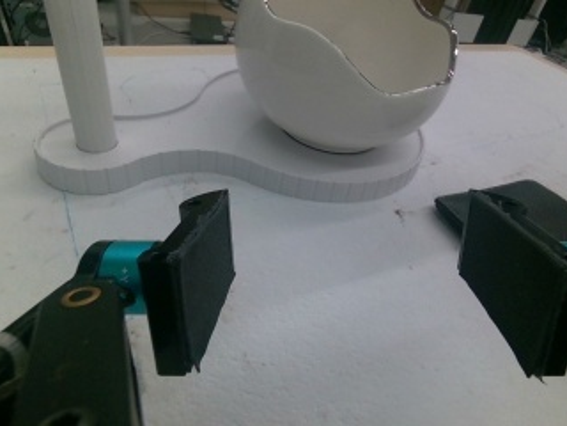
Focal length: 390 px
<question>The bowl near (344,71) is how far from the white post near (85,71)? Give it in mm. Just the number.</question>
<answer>123</answer>
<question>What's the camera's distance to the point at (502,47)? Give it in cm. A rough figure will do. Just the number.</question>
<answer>60</answer>
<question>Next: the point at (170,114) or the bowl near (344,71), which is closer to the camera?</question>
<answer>bowl near (344,71)</answer>
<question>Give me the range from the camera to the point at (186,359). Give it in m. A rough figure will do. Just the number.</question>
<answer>0.08</answer>
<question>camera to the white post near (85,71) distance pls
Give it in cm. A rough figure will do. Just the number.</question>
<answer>19</answer>
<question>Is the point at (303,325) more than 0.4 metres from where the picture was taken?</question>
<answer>No</answer>
